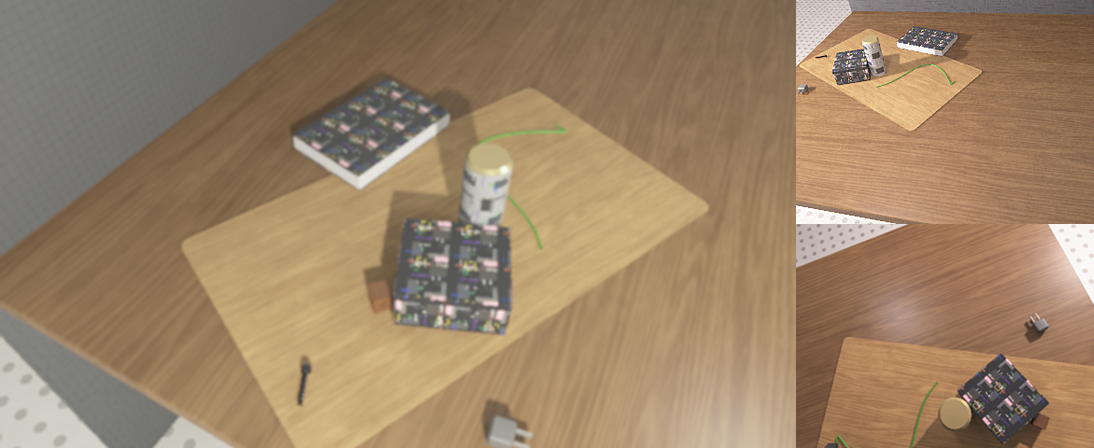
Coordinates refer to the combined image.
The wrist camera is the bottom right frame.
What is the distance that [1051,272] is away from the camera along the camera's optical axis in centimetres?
61.3

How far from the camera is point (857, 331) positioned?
614 millimetres

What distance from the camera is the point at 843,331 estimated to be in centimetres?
61.8

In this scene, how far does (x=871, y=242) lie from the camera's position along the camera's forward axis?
689 mm

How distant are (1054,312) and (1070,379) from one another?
0.477 ft

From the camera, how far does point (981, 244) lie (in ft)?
2.14

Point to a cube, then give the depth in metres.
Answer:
(1039, 421), 0.494 metres

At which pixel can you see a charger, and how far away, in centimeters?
(1039, 324), 55.9 centimeters

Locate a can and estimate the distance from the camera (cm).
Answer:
(954, 414), 40.6 cm

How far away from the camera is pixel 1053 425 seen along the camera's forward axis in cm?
51.2

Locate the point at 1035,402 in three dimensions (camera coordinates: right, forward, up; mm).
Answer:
(163, 475, -120)

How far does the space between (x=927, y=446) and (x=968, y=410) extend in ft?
0.57

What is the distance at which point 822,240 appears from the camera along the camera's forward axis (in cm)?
147.1

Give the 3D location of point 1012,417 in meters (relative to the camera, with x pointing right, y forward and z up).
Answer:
(0.120, 0.470, -0.147)

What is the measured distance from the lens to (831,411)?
0.56m

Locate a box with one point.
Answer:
[1002, 397]
